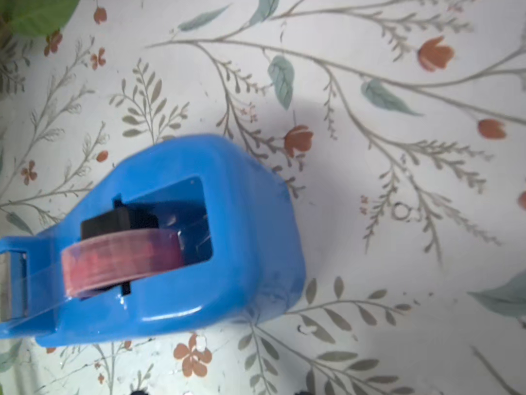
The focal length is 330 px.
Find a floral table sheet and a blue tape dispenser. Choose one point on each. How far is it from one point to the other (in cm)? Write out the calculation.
Floral table sheet: pixel (456, 89), depth ≈ 11.1 cm
Blue tape dispenser: pixel (174, 251), depth ≈ 10.4 cm
Gap in the image plane ≈ 10.8 cm
Depth gap = 11.1 - 10.4 = 0.7 cm
Straight-line distance = sqrt(gap in the image plane^2 + depth gap^2) = sqrt(10.8^2 + 0.7^2) = 10.8 cm
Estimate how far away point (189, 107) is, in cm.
15.6
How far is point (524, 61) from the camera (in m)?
0.10
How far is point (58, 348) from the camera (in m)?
0.17
